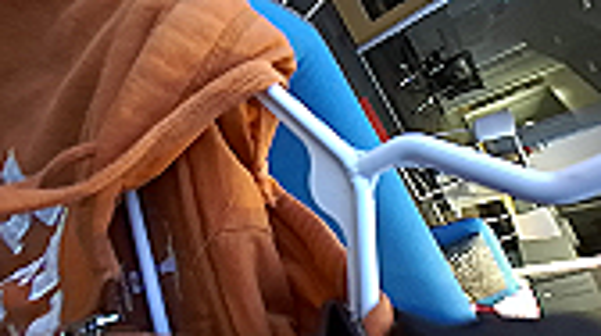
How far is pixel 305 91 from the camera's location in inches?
25.59

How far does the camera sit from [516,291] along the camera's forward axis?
1446mm

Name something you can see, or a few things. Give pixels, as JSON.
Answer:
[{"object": "white plastic hanger", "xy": [359, 191]}]

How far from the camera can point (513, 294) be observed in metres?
1.449
